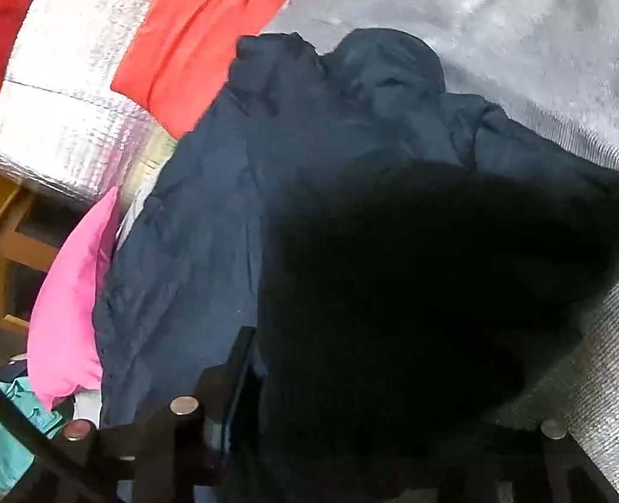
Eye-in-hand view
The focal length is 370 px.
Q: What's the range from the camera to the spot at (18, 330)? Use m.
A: The camera is 0.873m from the spot at (18, 330).
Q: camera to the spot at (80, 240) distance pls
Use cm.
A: 56.0cm or so.
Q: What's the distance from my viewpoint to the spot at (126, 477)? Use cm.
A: Roughly 6.3cm from the viewpoint.
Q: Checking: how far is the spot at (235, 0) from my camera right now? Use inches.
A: Around 22.2in.
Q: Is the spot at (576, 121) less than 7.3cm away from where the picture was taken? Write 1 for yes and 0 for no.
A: 0
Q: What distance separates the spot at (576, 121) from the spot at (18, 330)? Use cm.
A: approx 132.3cm
